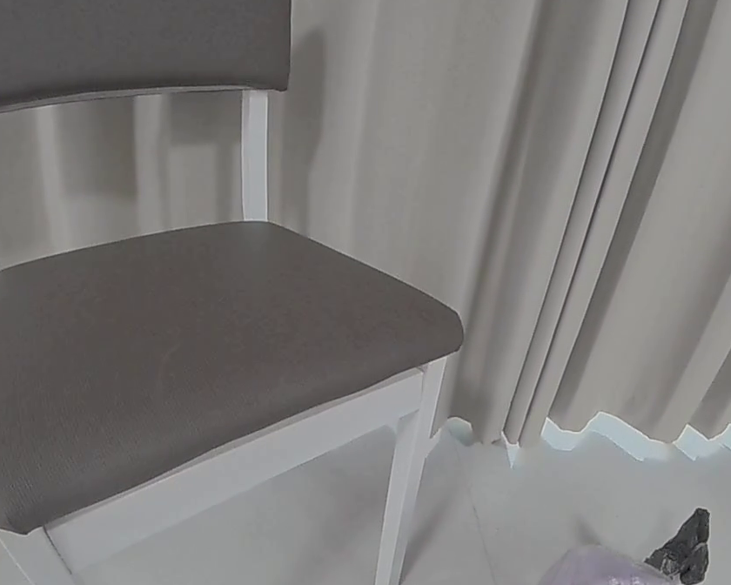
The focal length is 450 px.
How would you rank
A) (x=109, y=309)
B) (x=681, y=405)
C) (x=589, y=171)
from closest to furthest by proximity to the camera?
(x=109, y=309), (x=589, y=171), (x=681, y=405)

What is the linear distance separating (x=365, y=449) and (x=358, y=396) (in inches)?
21.70

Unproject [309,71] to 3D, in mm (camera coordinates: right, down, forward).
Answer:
(-90, -333, 682)

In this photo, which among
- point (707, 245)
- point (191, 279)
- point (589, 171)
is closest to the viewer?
point (191, 279)

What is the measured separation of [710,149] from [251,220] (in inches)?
30.33

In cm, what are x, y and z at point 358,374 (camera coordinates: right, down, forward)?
(-0.5, 5.6, 31.0)

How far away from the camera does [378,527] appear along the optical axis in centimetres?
66.6

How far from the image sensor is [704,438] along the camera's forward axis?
3.168 ft

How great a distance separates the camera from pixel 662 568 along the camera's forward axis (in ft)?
1.60

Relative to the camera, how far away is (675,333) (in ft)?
2.73

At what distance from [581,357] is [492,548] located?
436mm

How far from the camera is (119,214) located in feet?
2.38

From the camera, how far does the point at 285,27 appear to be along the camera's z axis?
1.822 ft

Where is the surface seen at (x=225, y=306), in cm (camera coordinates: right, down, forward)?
(-10.8, 0.8, 35.3)

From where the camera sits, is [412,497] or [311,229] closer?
[412,497]

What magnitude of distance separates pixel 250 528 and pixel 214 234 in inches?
17.64

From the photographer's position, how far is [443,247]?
0.73 meters

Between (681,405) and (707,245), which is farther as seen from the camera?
(681,405)

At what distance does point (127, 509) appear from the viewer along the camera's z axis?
0.761ft

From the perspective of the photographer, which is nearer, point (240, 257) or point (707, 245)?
point (240, 257)

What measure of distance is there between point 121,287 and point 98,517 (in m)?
0.21

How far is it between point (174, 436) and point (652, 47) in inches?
30.13

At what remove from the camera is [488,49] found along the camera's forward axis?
2.007ft
